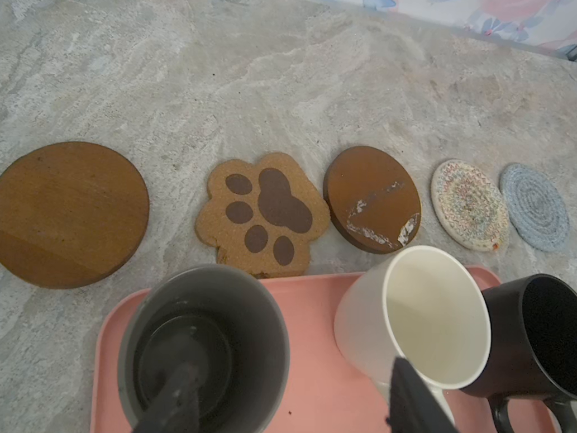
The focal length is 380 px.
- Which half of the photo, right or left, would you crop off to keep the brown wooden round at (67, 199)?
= right
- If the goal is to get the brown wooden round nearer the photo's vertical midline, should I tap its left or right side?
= left
